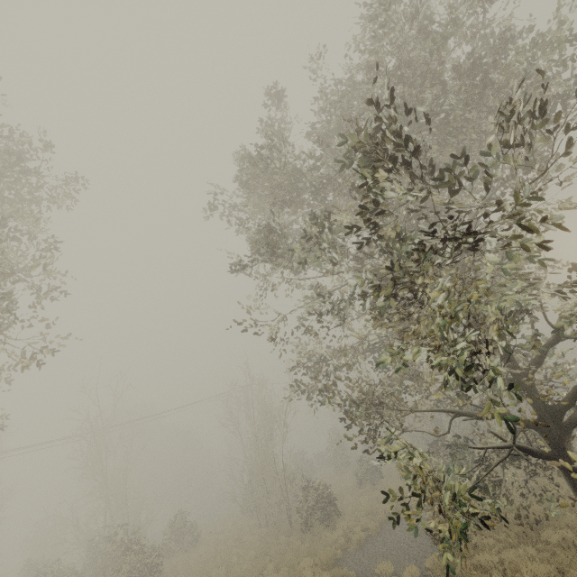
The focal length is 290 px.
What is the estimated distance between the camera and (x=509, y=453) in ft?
18.8

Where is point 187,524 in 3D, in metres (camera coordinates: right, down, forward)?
(-7.96, 18.50, 22.64)

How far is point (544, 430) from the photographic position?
21.5 ft

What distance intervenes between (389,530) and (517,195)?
17.3 metres

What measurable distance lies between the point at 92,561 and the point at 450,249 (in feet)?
99.3

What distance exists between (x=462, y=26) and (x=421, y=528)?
18.1 meters

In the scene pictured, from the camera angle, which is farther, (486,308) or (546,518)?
(546,518)

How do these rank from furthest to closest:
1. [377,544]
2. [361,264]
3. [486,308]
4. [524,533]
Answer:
[377,544] → [524,533] → [361,264] → [486,308]

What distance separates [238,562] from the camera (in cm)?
1620

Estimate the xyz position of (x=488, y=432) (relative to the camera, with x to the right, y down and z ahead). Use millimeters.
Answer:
(7030, 5062, 10156)

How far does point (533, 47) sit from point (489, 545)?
48.6 feet

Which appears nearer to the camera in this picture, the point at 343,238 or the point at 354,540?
the point at 343,238

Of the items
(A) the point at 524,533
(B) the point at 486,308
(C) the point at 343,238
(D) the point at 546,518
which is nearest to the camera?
(B) the point at 486,308

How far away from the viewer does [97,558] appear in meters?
20.1

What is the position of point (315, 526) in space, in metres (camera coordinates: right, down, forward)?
(1.51, 13.53, 16.38)

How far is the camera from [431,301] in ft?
11.7

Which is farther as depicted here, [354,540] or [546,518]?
[354,540]

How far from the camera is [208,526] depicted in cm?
2714

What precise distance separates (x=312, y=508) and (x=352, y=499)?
4858 mm

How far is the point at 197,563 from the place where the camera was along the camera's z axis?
1795 cm

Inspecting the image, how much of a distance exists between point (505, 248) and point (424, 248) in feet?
4.05

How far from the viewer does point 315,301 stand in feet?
25.9
